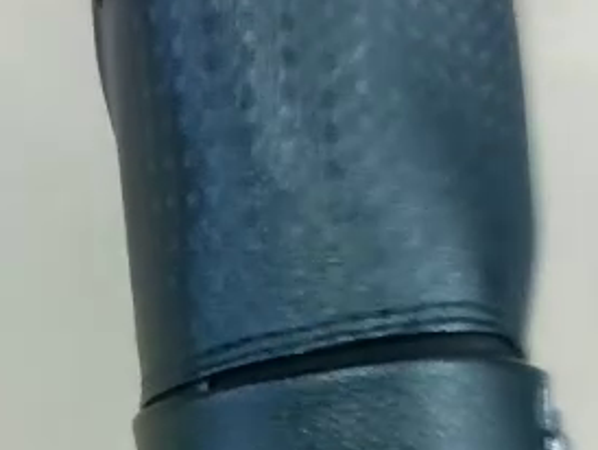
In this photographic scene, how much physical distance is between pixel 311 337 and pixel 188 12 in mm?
49

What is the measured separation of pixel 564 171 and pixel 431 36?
0.587 feet

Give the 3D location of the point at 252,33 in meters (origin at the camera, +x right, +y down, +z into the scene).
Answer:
(-0.006, -0.027, 0.110)

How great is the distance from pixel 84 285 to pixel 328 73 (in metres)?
0.183

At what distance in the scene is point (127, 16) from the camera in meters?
0.117

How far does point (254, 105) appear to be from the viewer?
0.109 m

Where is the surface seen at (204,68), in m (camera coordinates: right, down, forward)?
(-0.013, -0.022, 0.111)

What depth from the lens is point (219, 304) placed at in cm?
10.8

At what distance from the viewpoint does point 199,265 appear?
0.359ft

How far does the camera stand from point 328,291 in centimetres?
10.5

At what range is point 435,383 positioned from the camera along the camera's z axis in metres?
0.102

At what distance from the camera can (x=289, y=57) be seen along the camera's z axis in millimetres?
109

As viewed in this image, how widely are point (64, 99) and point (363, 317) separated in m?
0.180

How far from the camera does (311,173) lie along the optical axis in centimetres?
10.8

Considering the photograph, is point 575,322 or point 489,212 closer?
point 489,212

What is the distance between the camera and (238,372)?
0.105 metres

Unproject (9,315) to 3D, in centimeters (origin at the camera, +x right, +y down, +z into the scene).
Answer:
(-10.3, 3.2, 26.9)

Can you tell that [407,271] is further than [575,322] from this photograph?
No

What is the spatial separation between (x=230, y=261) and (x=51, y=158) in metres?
0.169

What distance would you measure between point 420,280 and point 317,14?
0.130ft

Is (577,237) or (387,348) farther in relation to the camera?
(577,237)
